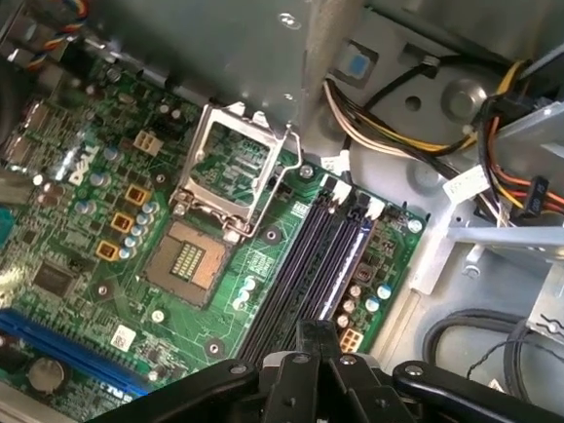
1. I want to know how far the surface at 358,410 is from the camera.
85 millimetres
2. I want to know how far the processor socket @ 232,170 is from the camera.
232 millimetres
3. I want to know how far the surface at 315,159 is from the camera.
240 millimetres
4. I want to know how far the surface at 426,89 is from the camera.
242 millimetres
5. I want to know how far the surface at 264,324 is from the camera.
221 millimetres
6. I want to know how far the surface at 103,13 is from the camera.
179 millimetres
